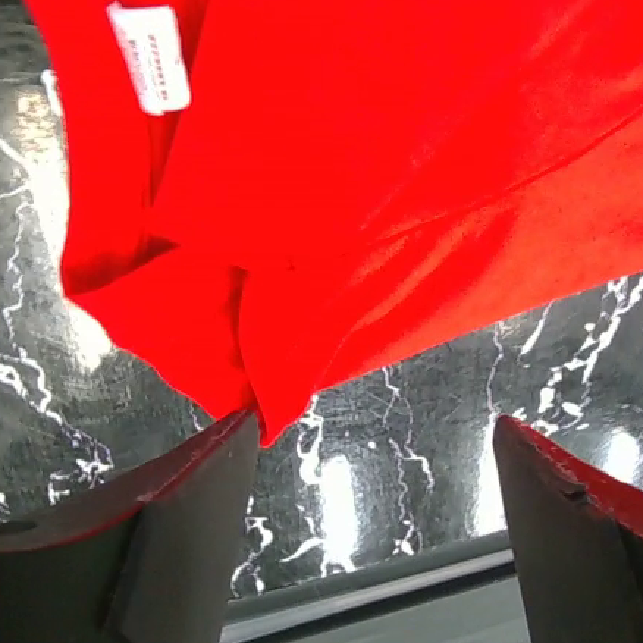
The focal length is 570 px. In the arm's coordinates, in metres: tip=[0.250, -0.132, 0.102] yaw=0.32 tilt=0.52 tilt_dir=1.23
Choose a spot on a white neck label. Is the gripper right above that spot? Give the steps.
White neck label: at (147, 31)
Spot straight below the gripper: (313, 321)
Offset right in the picture ≈ -0.043 m
Offset up in the picture ≈ 0.093 m
Picture right, in the arm's axes = (cos(yaw), sin(yaw)) = (cos(0.32), sin(0.32)) = (0.949, 0.315)
Picture up, in the arm's axes = (-sin(yaw), cos(yaw)) = (-0.315, 0.949)
Move = offset right × picture right + offset up × picture up = -0.043 × (0.949, 0.315) + 0.093 × (-0.315, 0.949) = (-0.070, 0.075) m
Target = tip + move = (0.250, -0.132) + (-0.070, 0.075) = (0.180, -0.057) m
Length of the move = √((-0.070)² + 0.075²) = 0.103 m
Lined up (within 0.02 m)? 0.103 ≥ 0.02, so no
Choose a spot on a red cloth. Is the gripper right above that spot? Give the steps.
Red cloth: at (388, 172)
Spot straight below the gripper: (313, 321)
Offset right in the picture ≈ 0.029 m
Offset up in the picture ≈ 0.052 m
Picture right, in the arm's axes = (cos(yaw), sin(yaw)) = (cos(0.32), sin(0.32)) = (0.949, 0.315)
Picture up, in the arm's axes = (-sin(yaw), cos(yaw)) = (-0.315, 0.949)
Move = offset right × picture right + offset up × picture up = 0.029 × (0.949, 0.315) + 0.052 × (-0.315, 0.949) = (0.011, 0.058) m
Target = tip + move = (0.250, -0.132) + (0.011, 0.058) = (0.261, -0.074) m
Length of the move = √(0.011² + 0.058²) = 0.059 m
Lined up (within 0.02 m)? 0.059 ≥ 0.02, so no
